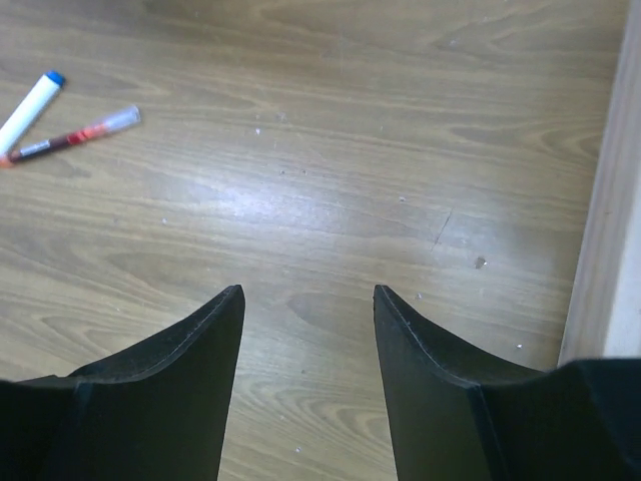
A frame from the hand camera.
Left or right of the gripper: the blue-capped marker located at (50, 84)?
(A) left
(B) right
A
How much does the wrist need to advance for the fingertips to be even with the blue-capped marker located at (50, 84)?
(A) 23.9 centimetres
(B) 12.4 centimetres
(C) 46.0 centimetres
A
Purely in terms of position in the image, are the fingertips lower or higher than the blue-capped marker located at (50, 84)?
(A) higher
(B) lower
B
